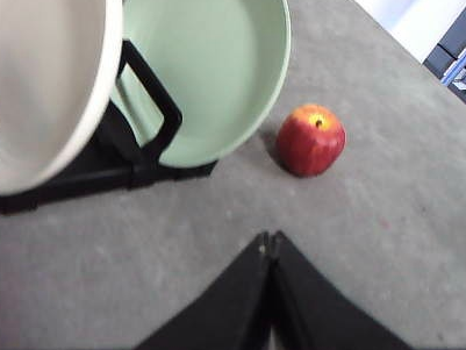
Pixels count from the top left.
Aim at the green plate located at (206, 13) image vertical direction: up
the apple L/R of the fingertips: right
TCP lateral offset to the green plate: left by 2.4 inches
